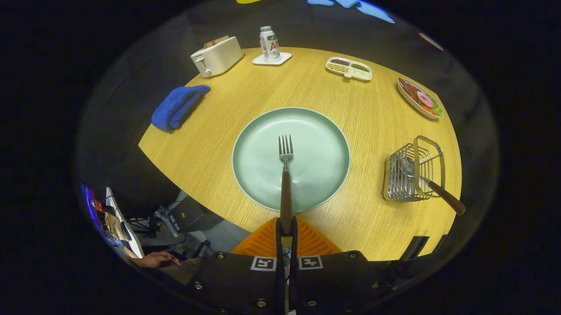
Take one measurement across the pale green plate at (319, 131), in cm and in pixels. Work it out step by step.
Actual span: about 20.6 cm
Edges: (231, 157), (350, 162)
Apparent span = sqrt((350 - 231)^2 + (162 - 157)^2) = 119 px
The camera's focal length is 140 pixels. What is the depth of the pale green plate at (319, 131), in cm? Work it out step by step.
Depth = focal length * actual span / apparent span = 140 * 20.6 / 119 = 24.2 cm
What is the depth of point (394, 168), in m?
0.194
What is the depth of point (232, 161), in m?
0.239
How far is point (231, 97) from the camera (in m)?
0.351
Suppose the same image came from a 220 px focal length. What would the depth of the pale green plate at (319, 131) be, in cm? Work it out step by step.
Depth = focal length * actual span / apparent span = 220 * 20.6 / 119 = 38.1 cm
